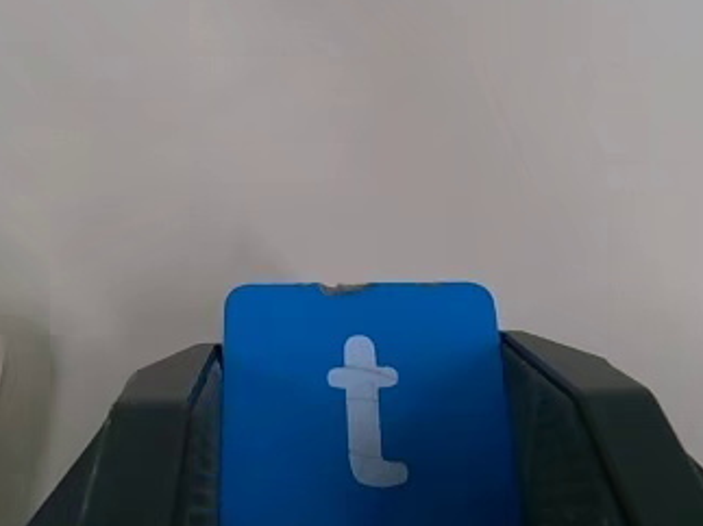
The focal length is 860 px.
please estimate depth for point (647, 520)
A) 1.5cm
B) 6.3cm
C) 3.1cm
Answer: B
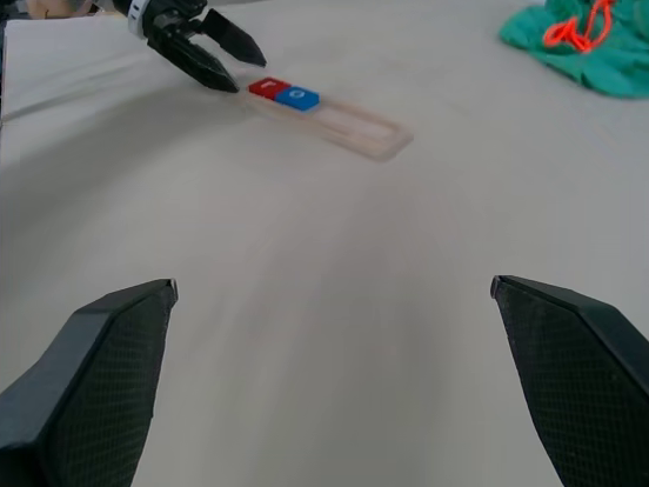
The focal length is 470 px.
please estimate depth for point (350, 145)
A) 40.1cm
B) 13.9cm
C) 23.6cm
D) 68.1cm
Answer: A
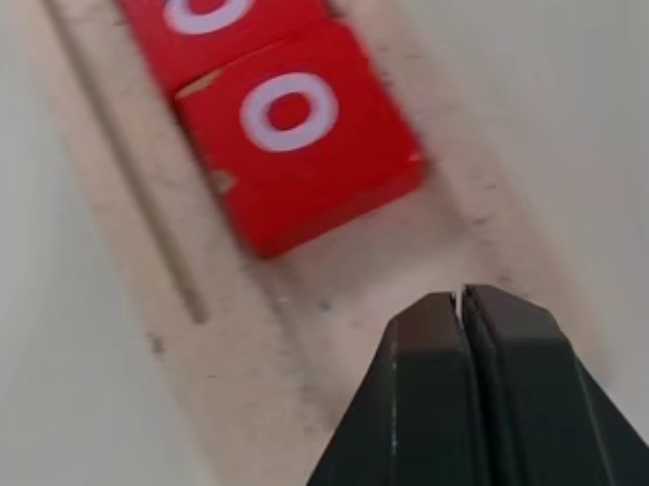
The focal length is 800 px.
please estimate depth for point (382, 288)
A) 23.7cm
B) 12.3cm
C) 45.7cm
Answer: B
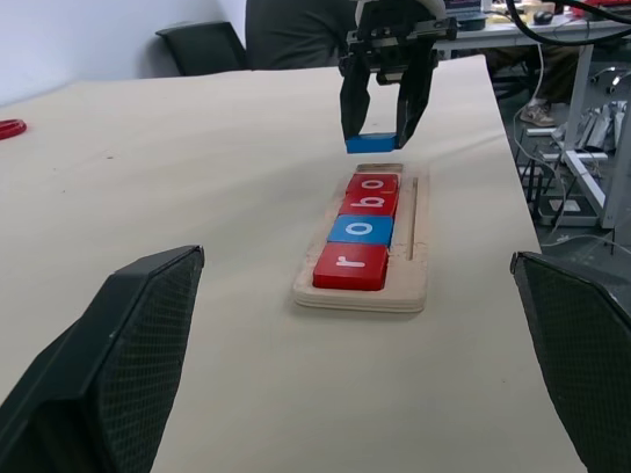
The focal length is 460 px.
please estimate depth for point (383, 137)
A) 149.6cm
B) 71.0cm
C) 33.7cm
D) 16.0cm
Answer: C
